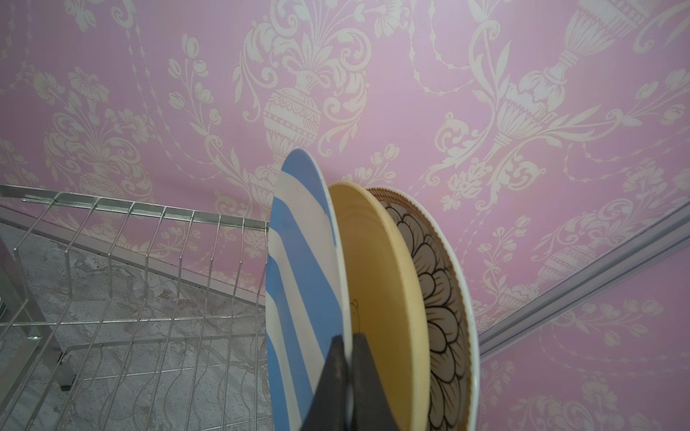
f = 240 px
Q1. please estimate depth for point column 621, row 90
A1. around 11.8 inches

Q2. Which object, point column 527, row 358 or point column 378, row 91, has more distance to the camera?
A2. point column 527, row 358

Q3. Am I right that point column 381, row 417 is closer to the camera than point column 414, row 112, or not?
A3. yes

